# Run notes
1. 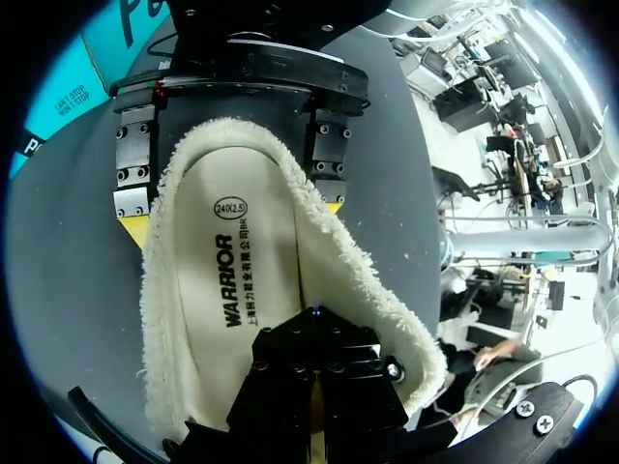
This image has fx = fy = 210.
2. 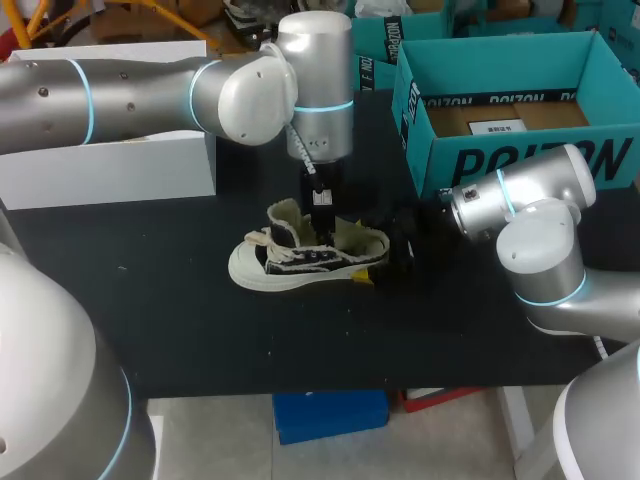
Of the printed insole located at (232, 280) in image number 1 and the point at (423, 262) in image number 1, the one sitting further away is the point at (423, 262) in image number 1.
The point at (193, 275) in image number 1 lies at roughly 0.092 m from the camera.
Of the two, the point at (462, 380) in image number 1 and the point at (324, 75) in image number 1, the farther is the point at (462, 380) in image number 1.
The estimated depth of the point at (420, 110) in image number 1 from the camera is 1.393 m.
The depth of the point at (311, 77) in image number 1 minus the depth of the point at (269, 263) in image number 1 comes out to -0.036 m.
